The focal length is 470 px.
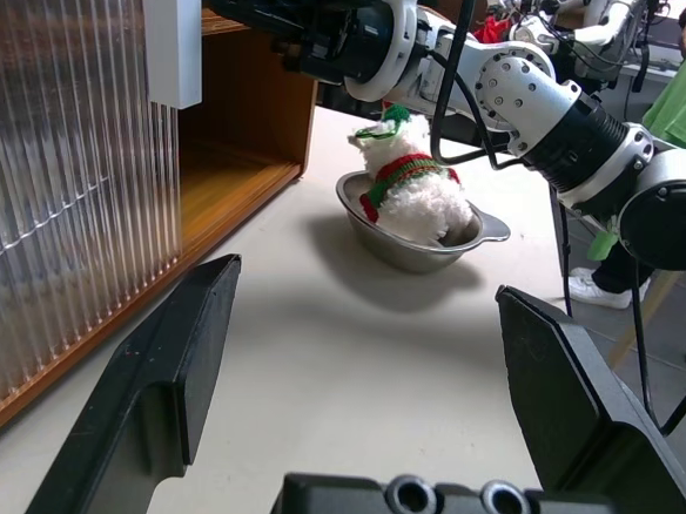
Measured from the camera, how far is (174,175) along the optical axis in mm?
277

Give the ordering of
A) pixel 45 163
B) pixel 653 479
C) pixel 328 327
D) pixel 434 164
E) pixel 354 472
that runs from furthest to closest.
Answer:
1. pixel 434 164
2. pixel 328 327
3. pixel 354 472
4. pixel 45 163
5. pixel 653 479

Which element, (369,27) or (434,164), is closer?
(369,27)

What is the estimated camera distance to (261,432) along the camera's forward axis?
248 millimetres

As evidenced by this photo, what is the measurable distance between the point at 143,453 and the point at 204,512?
17.0 centimetres

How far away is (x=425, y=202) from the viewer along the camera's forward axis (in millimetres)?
374

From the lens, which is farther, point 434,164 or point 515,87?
point 434,164

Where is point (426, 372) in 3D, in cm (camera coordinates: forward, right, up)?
(30.1, 5.4, -7.5)

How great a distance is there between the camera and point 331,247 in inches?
16.00

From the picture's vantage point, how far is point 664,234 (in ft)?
0.861

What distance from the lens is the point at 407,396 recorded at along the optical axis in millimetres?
283

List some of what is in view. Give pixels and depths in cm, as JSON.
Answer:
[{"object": "round steel bowl", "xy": [404, 254], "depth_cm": 37.0}, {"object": "small fluffy white plush toy", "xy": [411, 186], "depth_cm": 37.9}]

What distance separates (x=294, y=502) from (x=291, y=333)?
0.851 feet

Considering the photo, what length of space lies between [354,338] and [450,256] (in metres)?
0.110

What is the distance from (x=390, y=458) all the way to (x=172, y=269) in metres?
0.181

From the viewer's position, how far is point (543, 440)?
0.275 feet

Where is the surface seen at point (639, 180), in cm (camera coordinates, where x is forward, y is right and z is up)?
(27.7, 18.0, 4.7)

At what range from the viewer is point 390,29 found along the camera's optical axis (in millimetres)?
262
